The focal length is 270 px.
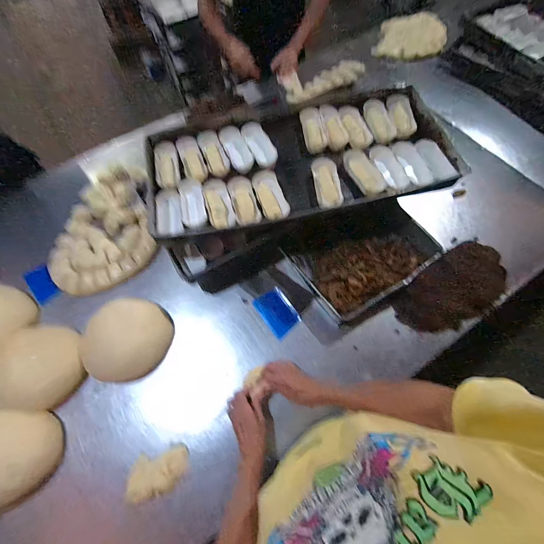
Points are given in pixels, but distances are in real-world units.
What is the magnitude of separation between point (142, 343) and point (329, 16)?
142.9cm

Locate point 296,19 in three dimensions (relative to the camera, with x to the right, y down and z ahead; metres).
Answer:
(0.095, -0.966, 1.027)

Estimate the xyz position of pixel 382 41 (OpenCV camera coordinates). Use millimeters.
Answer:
(467, -974, 1131)

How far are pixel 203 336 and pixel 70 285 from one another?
390 mm

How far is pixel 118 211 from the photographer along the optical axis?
815 millimetres

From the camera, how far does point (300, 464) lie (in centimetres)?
40.4

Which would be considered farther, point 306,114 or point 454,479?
point 306,114

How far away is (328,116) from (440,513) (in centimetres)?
86.3

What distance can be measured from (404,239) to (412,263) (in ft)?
0.222

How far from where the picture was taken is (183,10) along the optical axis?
1.780 m

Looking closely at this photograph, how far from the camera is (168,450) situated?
596 mm

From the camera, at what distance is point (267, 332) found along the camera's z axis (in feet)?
2.374

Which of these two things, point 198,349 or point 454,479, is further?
point 198,349

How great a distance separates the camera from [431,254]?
27.98 inches

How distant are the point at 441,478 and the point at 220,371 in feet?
1.834

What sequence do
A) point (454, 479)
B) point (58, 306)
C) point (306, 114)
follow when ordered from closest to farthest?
point (454, 479) < point (58, 306) < point (306, 114)

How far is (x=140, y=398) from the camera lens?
64.1cm

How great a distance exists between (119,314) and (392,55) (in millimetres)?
1378

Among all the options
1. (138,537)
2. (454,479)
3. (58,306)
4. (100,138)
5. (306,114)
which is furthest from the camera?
(100,138)

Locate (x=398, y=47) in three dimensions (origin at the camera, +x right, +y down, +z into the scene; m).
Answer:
(0.500, -0.884, 1.058)

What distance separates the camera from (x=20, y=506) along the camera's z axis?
1.811 feet

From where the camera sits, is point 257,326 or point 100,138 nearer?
point 257,326

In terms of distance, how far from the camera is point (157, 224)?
66.4 centimetres
